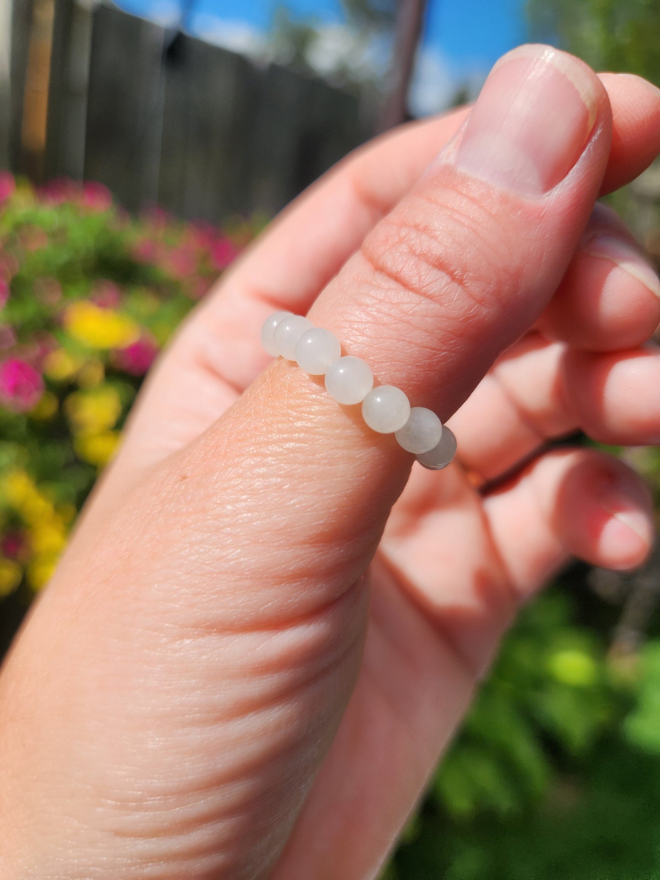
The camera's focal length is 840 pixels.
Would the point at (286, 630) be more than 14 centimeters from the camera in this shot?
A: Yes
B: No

B

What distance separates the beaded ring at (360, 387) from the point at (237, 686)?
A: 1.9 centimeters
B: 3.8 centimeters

B

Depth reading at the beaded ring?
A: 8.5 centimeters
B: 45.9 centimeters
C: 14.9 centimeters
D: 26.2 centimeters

A

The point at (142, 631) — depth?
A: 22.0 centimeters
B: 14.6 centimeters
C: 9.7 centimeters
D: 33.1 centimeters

C

